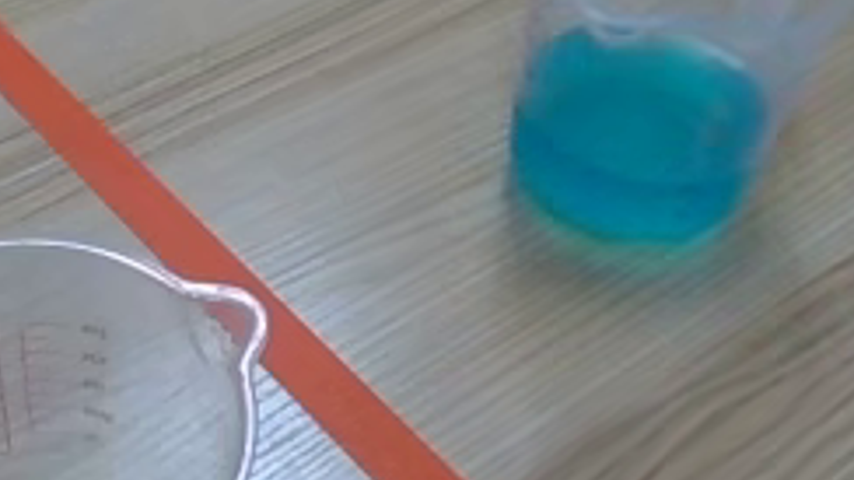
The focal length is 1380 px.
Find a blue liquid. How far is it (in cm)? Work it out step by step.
Pixel: (631, 131)
Opposite edges: (517, 124), (756, 154)
Size in pixels = √((756 - 517)² + (154 - 124)²) = 241 px
True size ≈ 7.0 cm
Depth = focal length × true size / size in pixels = 1380 × 7.0 / 241 = 40.1 cm
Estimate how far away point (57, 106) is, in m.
0.465
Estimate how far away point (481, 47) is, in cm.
49.6
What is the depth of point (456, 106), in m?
0.473
